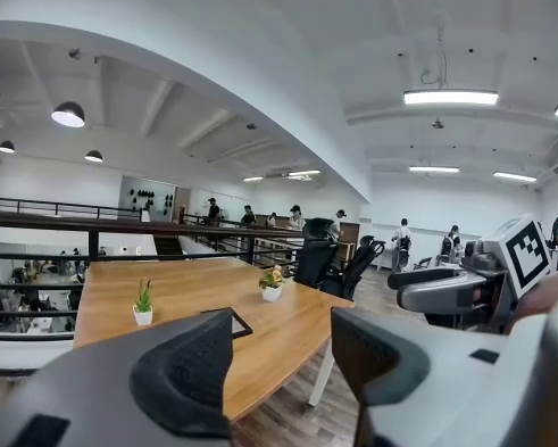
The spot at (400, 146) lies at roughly 356.7 cm from the camera.
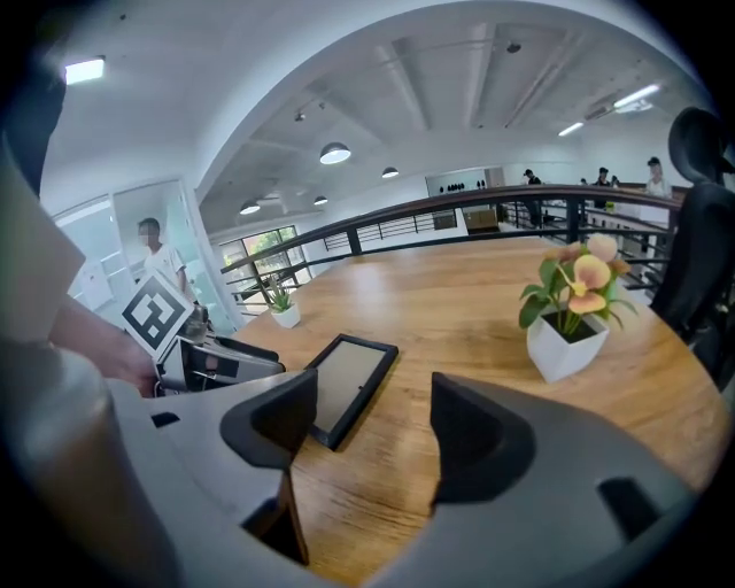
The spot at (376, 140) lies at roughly 387.0 cm from the camera.
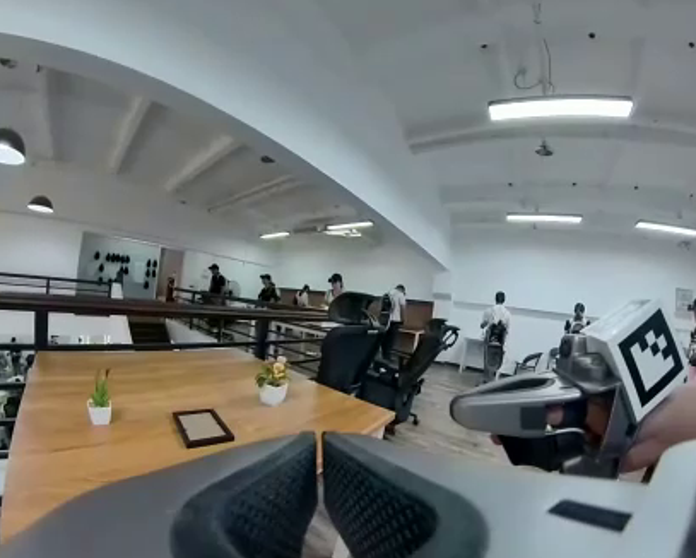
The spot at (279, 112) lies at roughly 166.0 cm from the camera.
